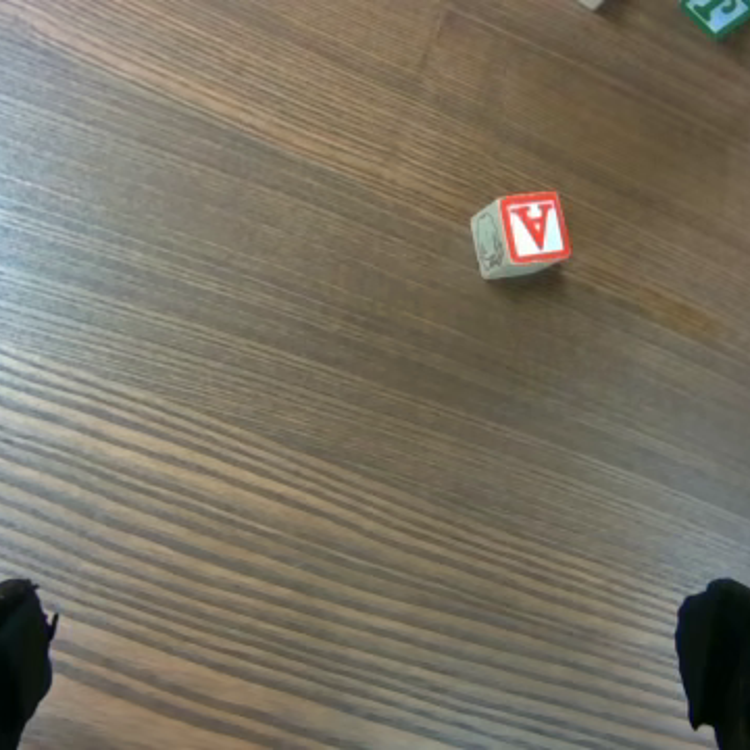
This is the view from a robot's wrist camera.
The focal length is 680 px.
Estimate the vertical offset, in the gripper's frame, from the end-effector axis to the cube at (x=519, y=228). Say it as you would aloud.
three millimetres up
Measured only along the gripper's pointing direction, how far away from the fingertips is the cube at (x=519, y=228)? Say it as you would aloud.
two hundred thirteen millimetres
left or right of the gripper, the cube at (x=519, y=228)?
right
